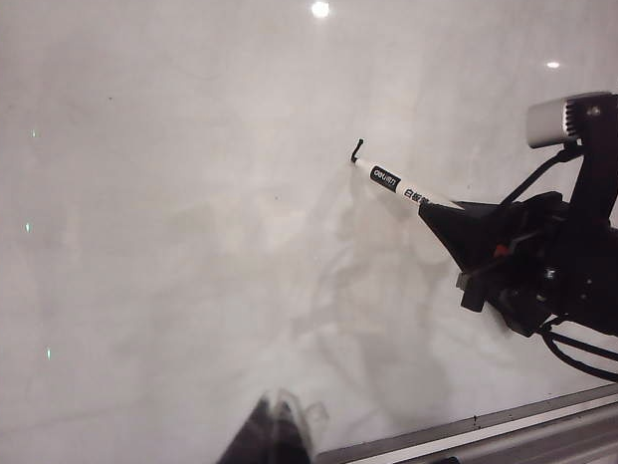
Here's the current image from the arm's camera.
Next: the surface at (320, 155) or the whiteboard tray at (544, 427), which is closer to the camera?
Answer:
The surface at (320, 155)
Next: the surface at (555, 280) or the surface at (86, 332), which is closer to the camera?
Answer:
The surface at (555, 280)
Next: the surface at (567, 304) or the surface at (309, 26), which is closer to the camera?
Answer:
The surface at (567, 304)
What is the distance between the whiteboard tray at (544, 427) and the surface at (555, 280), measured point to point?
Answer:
445 millimetres
